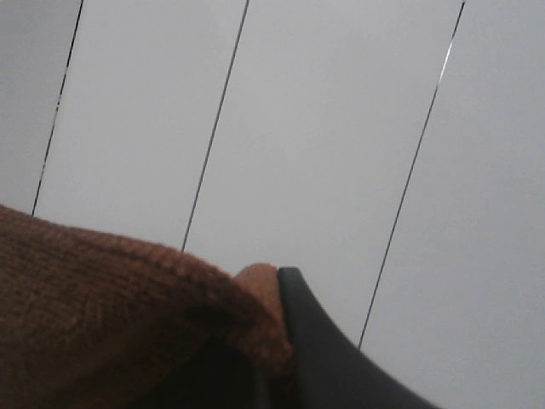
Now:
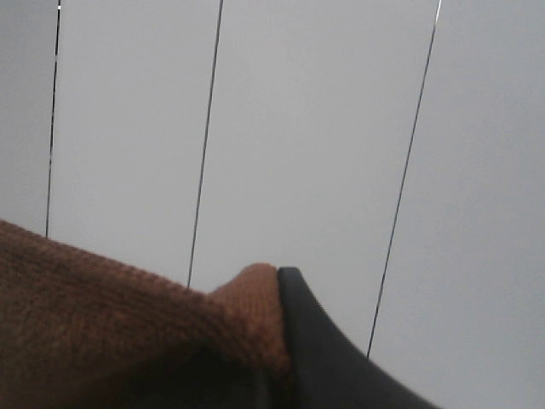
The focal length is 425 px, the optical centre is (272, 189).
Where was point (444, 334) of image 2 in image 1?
[422, 392]
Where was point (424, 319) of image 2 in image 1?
[404, 375]
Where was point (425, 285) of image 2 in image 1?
[408, 341]
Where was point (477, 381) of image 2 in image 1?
out of view
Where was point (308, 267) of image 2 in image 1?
hidden
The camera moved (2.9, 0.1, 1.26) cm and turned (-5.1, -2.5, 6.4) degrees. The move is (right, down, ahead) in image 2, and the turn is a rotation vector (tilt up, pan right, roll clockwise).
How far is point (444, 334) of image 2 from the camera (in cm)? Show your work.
Same point in image 1: (422, 392)
Lens distortion: small
With the camera's turn undone = (422, 392) rotated by (5.1, 2.5, -6.4) degrees = (457, 332)
Disparity in x = 457 - 444 = 13 px
Pixels from centre = 457 - 272 = 185 px
Depth = (focal length × move right - pixels from centre × move ahead) / disparity = (425 × 2.9 - 185 × 1.26) / 13 = (1232.5 - 233.1) / 13 = 999.4 / 13 = 76.9 cm
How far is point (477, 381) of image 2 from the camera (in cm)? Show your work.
Same point in image 1: out of view, so can't triangulate
Estimated depth ≈ 77.6 cm
